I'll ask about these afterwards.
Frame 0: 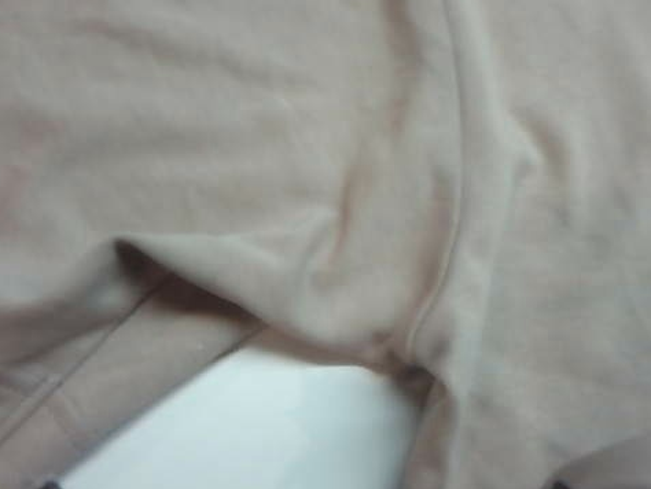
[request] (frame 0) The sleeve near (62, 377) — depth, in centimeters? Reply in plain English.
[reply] 17.1 centimetres or so.
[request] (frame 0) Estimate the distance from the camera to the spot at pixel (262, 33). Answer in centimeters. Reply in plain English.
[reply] Close to 21.3 centimetres.
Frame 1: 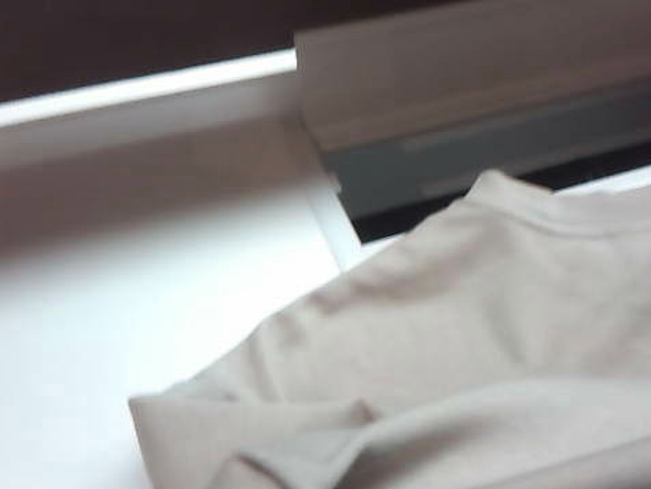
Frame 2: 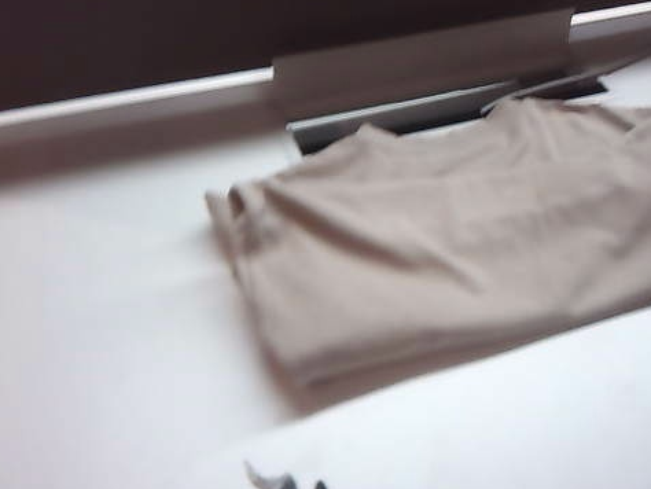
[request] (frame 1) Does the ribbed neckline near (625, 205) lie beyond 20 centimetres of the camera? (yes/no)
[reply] Yes
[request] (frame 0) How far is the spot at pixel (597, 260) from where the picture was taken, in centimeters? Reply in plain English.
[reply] The depth is 20.3 centimetres.
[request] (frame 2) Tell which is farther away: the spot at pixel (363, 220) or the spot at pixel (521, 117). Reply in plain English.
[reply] The spot at pixel (521, 117) is deeper.
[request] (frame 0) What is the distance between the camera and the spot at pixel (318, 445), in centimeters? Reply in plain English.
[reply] I'd estimate 17.7 centimetres.
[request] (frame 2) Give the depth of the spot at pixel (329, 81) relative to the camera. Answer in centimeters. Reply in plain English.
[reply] I'd estimate 68.5 centimetres.
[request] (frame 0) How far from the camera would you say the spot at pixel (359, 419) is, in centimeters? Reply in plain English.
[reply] The depth is 18.0 centimetres.
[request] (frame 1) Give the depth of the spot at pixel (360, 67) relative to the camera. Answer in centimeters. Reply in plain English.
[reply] Approximately 33.3 centimetres.
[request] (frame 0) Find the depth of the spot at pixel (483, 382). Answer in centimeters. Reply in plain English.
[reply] Its depth is about 18.8 centimetres.
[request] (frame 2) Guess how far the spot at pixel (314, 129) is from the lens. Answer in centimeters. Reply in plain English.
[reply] I'd say 66.0 centimetres.
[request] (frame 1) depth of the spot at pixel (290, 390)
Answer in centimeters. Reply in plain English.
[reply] I'd say 24.2 centimetres.
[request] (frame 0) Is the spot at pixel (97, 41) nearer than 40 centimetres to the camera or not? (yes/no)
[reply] Yes
